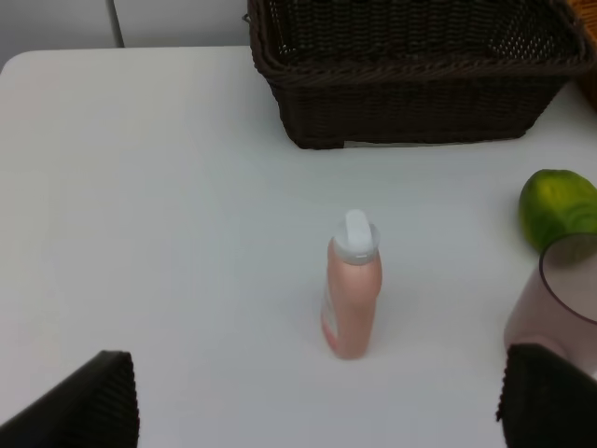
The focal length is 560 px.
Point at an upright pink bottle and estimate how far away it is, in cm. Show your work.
Pixel: (354, 294)
Endpoints: (327, 282), (381, 287)
Span in pixels = sqrt((381 - 327)**2 + (287 - 282)**2) = 54 px
Real span ~ 3.5 cm
Depth = focal length * real span / span in pixels = 560 * 3.5 / 54 = 36.3 cm
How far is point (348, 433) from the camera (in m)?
0.370
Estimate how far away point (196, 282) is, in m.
0.441
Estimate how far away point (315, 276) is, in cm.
44.7
